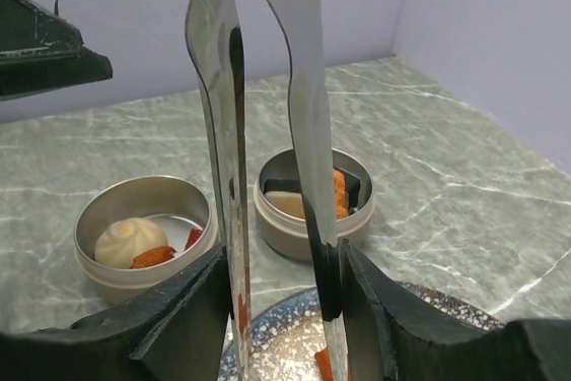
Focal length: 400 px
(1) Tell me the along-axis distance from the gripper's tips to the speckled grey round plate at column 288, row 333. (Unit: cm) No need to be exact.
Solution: approx. 4 cm
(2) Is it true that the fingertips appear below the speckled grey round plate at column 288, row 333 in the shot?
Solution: nope
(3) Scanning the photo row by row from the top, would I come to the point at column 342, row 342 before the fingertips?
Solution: nope
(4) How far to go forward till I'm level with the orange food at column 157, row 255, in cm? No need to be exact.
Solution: approx. 9 cm
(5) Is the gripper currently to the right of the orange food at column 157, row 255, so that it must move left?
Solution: yep
